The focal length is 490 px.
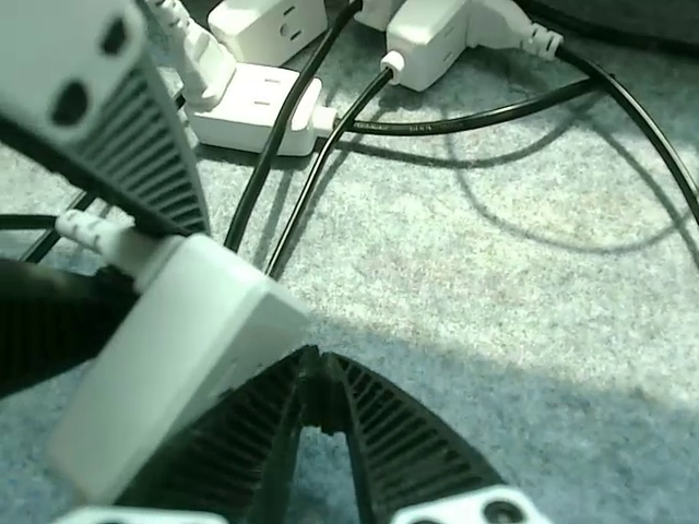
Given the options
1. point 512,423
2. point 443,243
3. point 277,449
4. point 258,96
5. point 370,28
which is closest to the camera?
point 277,449

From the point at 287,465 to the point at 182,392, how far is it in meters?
0.03

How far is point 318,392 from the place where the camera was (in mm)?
115

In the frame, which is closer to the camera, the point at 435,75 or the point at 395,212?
the point at 395,212

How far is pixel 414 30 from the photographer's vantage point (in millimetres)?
208

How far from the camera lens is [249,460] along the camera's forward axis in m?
0.09

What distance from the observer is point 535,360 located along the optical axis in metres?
0.16

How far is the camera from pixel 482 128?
0.21 metres

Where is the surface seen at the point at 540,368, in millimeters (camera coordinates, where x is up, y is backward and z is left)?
(-34, -159, -57)

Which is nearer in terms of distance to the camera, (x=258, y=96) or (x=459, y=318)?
(x=459, y=318)

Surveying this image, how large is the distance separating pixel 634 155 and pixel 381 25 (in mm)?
123

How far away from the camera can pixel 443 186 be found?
19.3 centimetres

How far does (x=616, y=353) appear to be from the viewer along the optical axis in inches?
6.29

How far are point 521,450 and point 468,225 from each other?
0.261 ft

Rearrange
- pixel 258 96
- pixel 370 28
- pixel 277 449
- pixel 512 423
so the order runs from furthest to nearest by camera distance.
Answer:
pixel 370 28 → pixel 258 96 → pixel 512 423 → pixel 277 449

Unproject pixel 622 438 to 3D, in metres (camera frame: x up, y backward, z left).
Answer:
(-0.052, -0.148, -0.077)

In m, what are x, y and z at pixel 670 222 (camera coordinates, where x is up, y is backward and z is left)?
(0.015, -0.181, -0.112)

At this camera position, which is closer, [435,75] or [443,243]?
[443,243]

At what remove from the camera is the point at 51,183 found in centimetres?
20.4

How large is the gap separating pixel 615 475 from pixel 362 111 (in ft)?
0.55

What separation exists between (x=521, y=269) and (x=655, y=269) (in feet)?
0.15

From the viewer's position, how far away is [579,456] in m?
0.15

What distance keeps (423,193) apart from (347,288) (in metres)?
0.05
